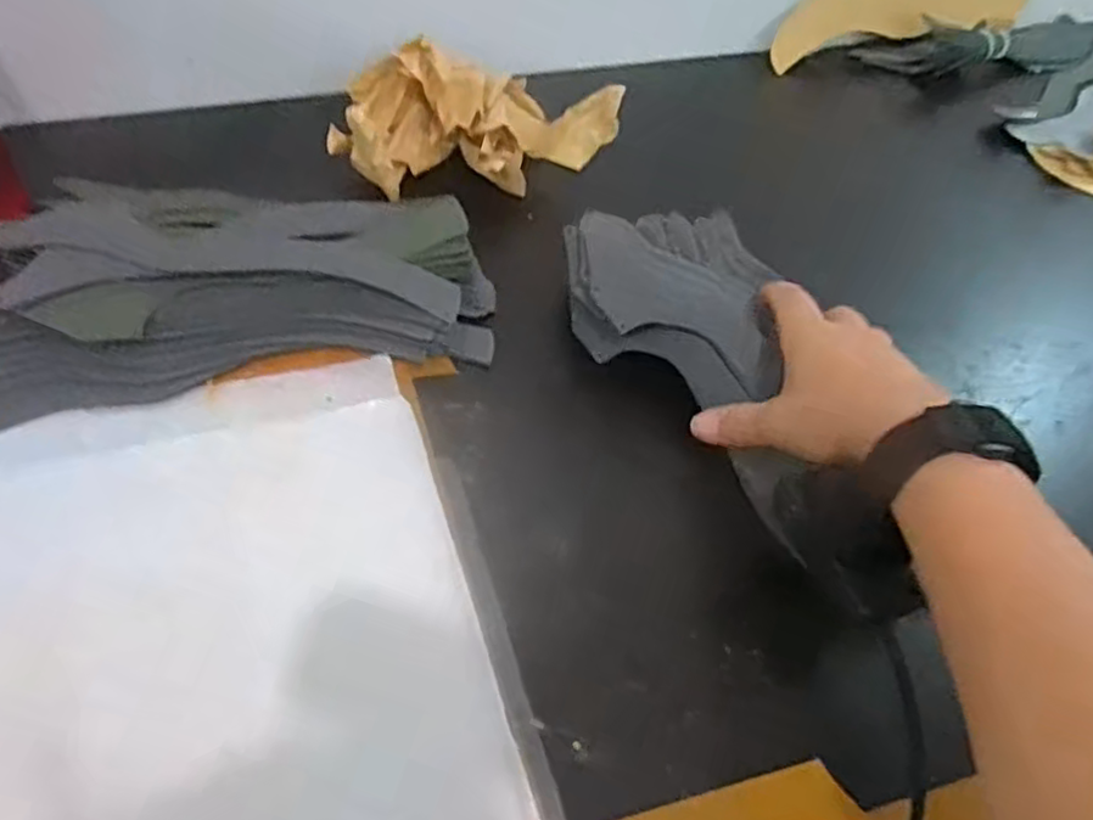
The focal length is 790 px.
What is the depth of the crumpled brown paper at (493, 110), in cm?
54.2
